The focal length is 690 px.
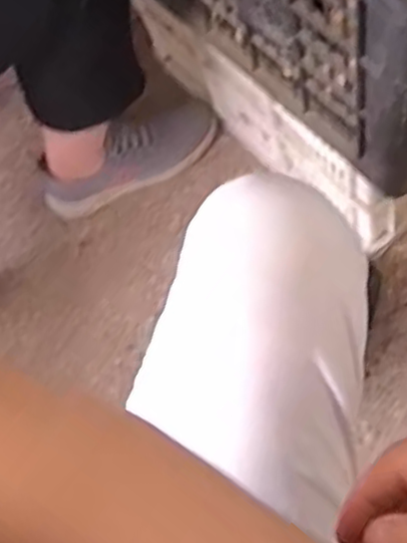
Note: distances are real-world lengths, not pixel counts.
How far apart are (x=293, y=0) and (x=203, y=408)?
0.302 m

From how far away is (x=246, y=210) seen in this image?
46.2cm

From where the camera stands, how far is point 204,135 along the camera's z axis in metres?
0.984

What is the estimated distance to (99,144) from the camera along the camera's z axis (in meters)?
0.928

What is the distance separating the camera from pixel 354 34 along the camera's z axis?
47.5 cm

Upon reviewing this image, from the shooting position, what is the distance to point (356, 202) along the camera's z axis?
76.3cm

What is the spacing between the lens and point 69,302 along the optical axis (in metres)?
0.979

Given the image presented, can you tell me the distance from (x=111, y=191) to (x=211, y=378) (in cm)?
58.2

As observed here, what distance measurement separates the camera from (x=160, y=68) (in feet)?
3.571

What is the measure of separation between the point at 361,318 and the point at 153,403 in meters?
0.152

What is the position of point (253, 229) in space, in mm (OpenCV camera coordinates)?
(34, -28, 459)

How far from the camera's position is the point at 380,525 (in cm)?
28.1

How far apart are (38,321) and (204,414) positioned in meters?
0.564

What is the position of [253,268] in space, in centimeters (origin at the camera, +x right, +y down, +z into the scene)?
(3.3, -0.3, 45.6)

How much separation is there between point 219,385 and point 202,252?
8.6 centimetres

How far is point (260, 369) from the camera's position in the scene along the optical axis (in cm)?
44.3

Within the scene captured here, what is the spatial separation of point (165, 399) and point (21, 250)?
599 millimetres

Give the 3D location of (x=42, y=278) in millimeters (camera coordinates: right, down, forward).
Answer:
(-213, 3, 997)
